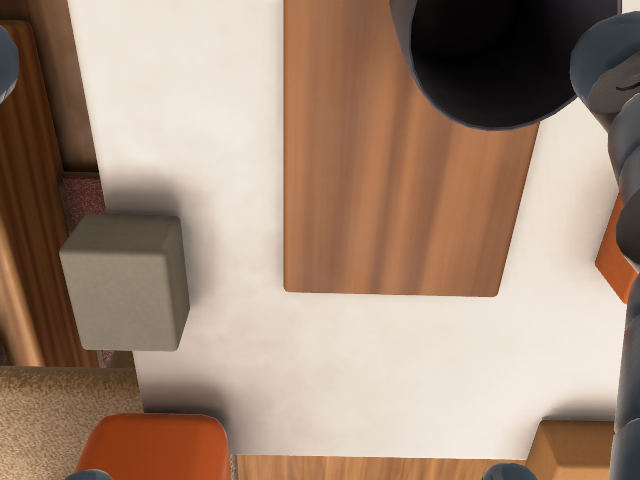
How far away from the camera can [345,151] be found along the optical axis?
16.76 inches

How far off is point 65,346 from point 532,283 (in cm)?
105.4

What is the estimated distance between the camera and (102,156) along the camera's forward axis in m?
0.442

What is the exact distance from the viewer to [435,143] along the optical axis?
423mm

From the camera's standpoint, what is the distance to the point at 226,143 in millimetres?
437

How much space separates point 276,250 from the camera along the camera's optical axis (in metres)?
0.488

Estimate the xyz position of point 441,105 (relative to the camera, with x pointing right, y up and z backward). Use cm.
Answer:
(6.3, 7.0, -29.3)

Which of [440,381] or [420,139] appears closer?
[420,139]

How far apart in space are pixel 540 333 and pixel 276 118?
32.2cm

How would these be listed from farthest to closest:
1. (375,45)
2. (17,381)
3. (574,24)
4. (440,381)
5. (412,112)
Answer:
(17,381) → (440,381) → (412,112) → (375,45) → (574,24)

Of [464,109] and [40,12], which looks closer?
[464,109]

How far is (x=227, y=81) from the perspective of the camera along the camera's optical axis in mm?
412

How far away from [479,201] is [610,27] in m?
0.355

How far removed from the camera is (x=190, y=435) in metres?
0.546

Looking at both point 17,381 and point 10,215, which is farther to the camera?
point 10,215

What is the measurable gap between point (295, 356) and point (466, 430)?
0.692ft

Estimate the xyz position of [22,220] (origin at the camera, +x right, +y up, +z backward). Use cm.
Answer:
(-54.2, 3.6, -103.0)

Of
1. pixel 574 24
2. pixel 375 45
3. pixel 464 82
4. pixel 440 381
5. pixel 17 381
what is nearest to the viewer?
pixel 574 24

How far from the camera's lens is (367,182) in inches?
17.29

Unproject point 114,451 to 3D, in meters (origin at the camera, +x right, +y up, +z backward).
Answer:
(-0.192, -0.197, -0.528)

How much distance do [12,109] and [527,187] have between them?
2.949 ft

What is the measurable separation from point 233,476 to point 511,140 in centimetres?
66.8

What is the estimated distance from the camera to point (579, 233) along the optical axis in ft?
1.577
